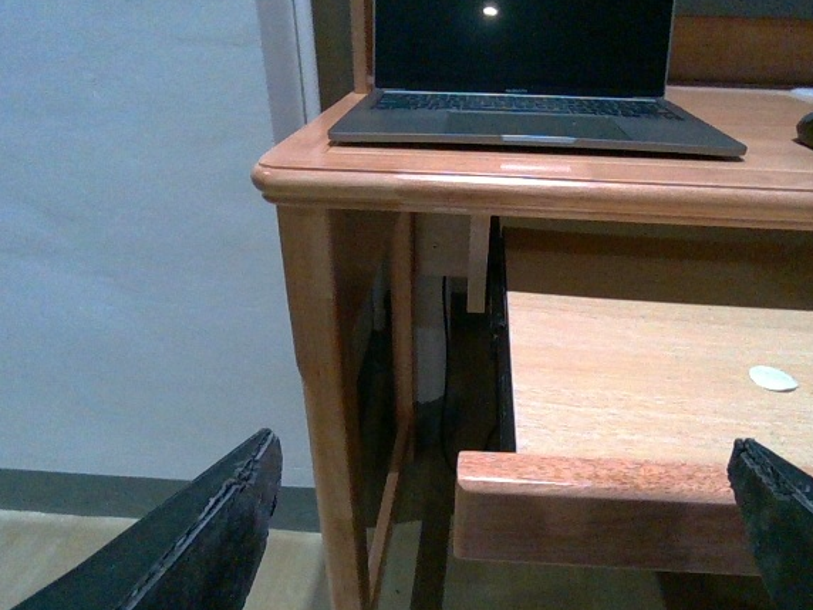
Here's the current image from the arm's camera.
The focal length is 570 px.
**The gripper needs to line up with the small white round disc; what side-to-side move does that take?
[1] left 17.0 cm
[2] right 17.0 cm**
[2]

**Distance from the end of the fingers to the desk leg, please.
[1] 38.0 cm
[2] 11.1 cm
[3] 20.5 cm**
[1]

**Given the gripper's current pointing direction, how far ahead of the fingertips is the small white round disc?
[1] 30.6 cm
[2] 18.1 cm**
[2]

